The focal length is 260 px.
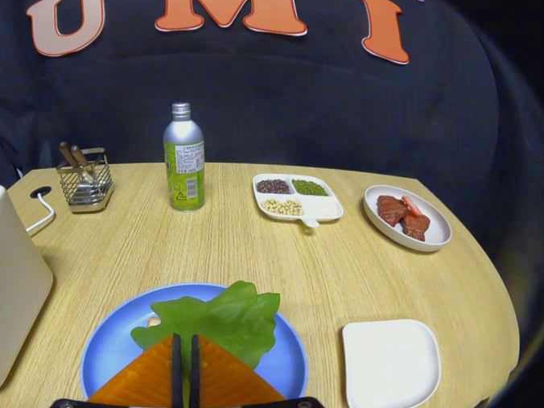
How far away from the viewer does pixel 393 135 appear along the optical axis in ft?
2.318

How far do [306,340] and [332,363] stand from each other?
1.76 inches

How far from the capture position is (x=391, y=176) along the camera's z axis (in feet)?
2.376

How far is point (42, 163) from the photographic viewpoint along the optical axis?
0.669m

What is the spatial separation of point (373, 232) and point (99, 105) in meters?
0.752

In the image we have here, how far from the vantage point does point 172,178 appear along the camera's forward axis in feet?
1.306

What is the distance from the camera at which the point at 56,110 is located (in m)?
0.552

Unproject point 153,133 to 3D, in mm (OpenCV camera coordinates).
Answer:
(-304, -226, 639)

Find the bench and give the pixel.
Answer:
(149, 245)

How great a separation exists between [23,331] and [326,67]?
2.664 feet

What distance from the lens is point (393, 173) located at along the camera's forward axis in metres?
0.778

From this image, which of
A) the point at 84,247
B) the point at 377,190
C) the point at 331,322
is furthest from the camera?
the point at 377,190

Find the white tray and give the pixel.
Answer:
[389, 366]

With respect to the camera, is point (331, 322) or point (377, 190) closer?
point (331, 322)

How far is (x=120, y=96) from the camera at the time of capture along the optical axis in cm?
56.7

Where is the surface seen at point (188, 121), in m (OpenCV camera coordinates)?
(-0.116, -0.147, 0.368)

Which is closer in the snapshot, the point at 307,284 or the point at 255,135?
the point at 307,284

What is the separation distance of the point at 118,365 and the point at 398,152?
857 mm

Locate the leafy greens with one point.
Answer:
[228, 318]

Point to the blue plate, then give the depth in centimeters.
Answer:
(289,362), 20.7 centimeters

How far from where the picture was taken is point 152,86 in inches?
22.30
